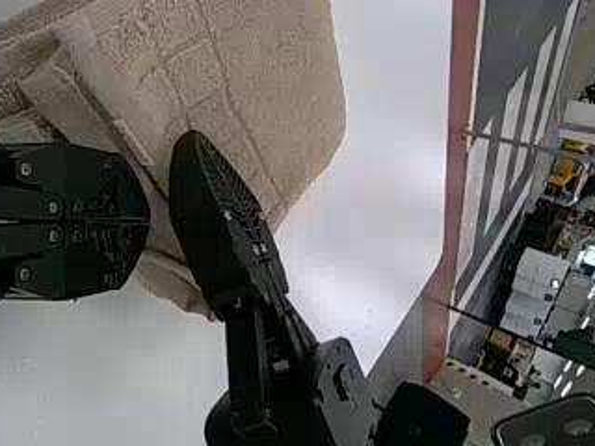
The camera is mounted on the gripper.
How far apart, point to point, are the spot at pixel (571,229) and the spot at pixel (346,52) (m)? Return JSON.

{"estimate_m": 7.78}

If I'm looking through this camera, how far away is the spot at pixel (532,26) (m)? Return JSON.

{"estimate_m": 3.97}

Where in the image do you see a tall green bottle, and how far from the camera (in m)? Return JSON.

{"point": null, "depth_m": null}

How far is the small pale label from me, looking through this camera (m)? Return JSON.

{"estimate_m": 0.19}

